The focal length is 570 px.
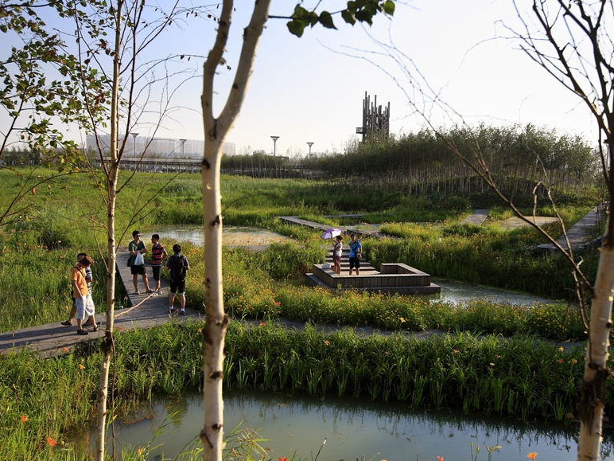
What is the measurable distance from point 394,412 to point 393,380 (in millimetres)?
562

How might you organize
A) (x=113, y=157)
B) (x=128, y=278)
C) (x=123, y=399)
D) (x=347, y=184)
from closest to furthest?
(x=113, y=157) < (x=123, y=399) < (x=128, y=278) < (x=347, y=184)

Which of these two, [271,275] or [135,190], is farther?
[135,190]

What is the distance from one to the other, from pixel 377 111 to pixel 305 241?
4073 cm

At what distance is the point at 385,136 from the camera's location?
43792 mm

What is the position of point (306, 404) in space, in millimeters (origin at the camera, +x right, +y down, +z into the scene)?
(-4, 2113, 6835)

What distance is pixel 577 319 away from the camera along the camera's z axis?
28.5 ft

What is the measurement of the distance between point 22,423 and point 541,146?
34339mm

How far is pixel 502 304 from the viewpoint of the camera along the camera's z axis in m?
10.1

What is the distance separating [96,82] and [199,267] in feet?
30.7

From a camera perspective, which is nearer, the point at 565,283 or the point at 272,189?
the point at 565,283

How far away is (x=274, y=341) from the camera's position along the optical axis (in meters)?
7.78

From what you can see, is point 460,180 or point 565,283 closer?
point 565,283

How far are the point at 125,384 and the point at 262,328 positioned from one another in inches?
79.6

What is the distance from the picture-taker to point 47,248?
15435 mm

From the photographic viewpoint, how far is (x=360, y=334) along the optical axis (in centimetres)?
832

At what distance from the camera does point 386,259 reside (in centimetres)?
1588

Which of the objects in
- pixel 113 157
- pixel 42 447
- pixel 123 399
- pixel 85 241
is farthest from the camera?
pixel 85 241

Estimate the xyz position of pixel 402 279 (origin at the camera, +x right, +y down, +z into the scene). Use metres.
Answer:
(2.13, 1.09, 12.49)

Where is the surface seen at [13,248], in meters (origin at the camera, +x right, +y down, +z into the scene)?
(-7.78, 0.49, 15.19)

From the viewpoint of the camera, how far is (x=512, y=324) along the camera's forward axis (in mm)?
8614

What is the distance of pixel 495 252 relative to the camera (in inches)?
588

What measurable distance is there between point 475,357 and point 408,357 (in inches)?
33.1
